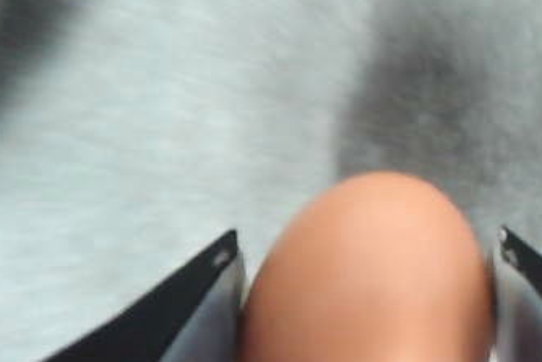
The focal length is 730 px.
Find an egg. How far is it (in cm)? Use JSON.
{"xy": [365, 338], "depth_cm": 10.2}
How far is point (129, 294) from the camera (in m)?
0.176
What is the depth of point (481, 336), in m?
0.112
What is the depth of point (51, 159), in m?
0.178
